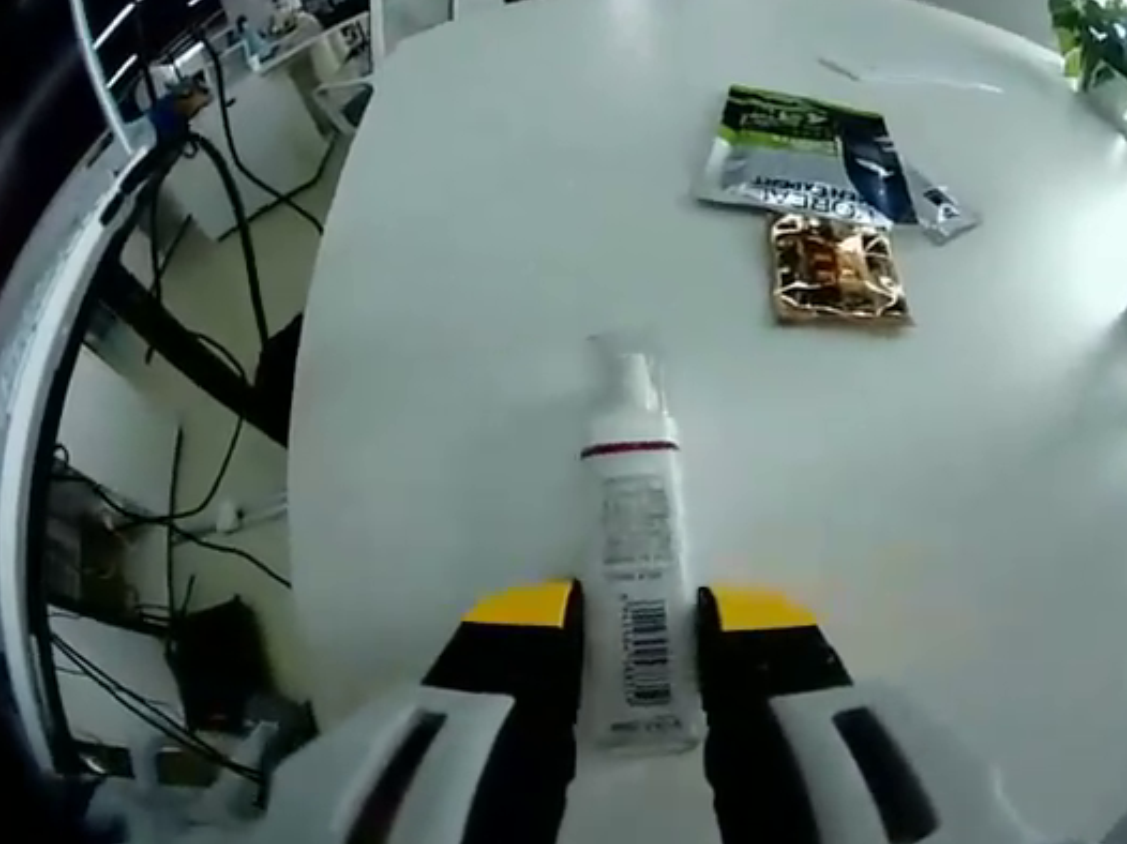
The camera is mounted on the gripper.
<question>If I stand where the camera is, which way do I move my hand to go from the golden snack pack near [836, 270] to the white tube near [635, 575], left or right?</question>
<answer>Left.</answer>
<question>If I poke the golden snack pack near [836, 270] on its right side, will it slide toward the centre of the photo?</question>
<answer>Yes.</answer>
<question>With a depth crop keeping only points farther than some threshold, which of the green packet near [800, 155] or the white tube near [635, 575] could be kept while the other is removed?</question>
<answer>The green packet.</answer>
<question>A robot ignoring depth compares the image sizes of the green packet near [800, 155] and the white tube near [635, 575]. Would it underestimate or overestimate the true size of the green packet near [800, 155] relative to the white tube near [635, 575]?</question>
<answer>Underestimate.</answer>
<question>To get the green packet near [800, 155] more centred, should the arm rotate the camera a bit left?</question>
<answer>No.</answer>
